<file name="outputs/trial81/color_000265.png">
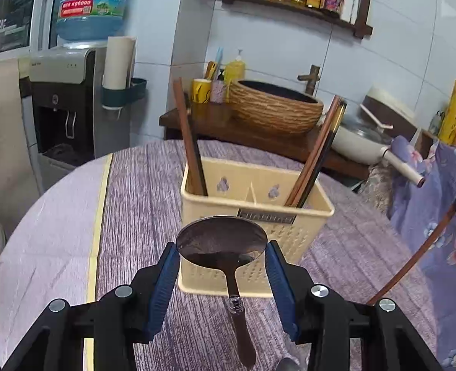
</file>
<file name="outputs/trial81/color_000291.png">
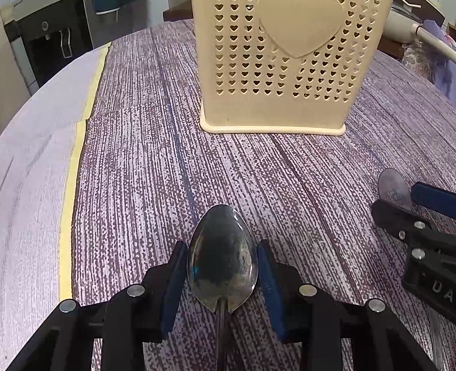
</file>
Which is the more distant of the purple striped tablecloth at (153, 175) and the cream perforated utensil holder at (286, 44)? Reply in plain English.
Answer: That's the purple striped tablecloth.
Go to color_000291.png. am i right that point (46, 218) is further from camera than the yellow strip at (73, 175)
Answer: no
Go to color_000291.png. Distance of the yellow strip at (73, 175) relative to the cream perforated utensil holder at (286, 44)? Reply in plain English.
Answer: Around 18.5 centimetres.
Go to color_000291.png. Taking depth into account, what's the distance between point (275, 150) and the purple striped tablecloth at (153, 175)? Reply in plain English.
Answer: I'd say 9.3 centimetres.
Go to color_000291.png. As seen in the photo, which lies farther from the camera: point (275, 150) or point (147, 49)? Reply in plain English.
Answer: My answer is point (147, 49).
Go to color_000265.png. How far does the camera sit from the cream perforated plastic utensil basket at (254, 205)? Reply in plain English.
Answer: Somewhere near 19.2 centimetres.
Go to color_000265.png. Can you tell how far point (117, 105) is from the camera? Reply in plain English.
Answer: It's 65.5 centimetres away.
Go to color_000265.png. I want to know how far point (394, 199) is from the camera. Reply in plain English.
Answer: 70.1 centimetres or so.
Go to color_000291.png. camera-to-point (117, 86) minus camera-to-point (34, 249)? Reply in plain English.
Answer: by 12.5 centimetres
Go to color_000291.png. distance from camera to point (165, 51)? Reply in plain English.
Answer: That's 30.9 centimetres.
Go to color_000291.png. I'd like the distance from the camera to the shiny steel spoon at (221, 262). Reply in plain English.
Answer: It's 11.1 centimetres away.
